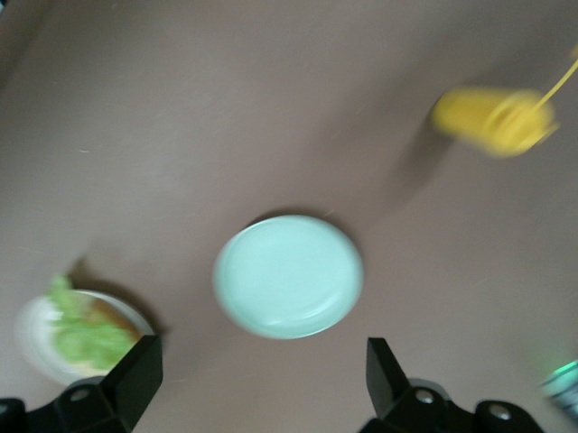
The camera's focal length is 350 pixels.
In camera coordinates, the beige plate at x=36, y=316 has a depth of 0.54 m.
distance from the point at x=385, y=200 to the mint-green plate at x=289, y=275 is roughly 0.17 m
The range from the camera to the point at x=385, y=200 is 0.47 m.
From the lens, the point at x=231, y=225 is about 0.49 m away.
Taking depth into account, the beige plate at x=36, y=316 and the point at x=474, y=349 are 0.70 m apart.
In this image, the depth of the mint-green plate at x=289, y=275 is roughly 0.51 m.
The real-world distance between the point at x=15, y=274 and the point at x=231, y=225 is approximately 0.34 m.
